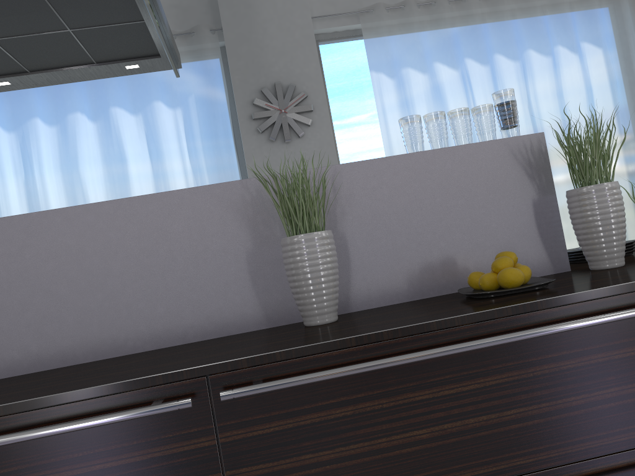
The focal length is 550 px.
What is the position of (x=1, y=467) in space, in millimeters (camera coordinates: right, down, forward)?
(-619, 450, 1077)

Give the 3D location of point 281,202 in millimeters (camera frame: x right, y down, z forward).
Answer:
(-96, -96, 1475)

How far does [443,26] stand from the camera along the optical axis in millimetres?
4812

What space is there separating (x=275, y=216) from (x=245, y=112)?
309 cm

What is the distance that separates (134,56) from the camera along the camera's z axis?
7.90 feet

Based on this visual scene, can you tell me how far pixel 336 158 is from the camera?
4.59 m

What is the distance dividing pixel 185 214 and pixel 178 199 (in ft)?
0.15

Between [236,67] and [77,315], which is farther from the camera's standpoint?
[236,67]

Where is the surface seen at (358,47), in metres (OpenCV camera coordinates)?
(0.37, -1.72, 4.96)

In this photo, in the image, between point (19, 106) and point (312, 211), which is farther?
point (19, 106)

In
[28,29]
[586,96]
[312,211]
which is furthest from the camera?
[586,96]

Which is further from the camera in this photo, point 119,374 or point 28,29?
point 28,29

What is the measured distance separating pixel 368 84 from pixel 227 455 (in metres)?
4.28

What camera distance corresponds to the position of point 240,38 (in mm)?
4565

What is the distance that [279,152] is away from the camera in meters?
4.54

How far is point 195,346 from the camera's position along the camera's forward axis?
4.83 ft

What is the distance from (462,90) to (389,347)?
407cm

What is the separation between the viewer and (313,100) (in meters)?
4.60

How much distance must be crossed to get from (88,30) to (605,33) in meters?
4.65

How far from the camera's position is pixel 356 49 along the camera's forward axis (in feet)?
16.3

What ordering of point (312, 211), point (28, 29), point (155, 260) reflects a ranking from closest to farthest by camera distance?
1. point (312, 211)
2. point (155, 260)
3. point (28, 29)

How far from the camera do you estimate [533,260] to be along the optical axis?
171cm

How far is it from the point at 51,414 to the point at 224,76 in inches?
155
